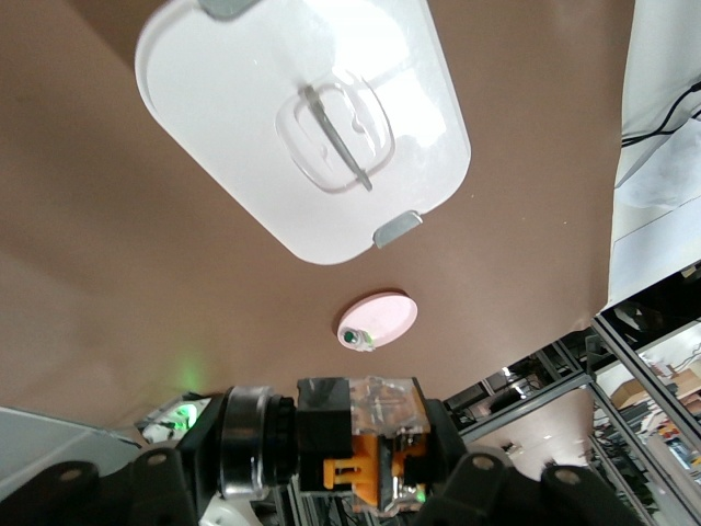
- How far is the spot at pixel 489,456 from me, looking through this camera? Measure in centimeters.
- 11.2 centimeters
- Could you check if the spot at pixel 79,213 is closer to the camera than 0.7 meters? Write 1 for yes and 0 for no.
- 1
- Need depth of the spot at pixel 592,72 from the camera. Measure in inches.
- 25.2 inches
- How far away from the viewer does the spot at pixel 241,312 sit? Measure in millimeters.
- 776 millimeters
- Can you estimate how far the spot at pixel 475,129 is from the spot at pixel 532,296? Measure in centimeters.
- 60.6 centimeters
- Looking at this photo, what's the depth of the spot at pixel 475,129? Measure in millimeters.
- 648 millimeters
